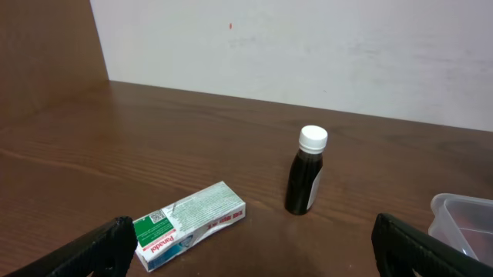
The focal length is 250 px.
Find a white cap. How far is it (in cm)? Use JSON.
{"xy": [313, 133], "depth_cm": 27.3}
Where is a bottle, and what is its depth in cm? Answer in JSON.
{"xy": [305, 172], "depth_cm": 28.7}
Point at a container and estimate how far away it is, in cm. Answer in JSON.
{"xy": [471, 231], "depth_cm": 22.4}
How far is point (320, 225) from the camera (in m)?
0.31
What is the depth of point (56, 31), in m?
0.54
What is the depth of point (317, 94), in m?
0.58
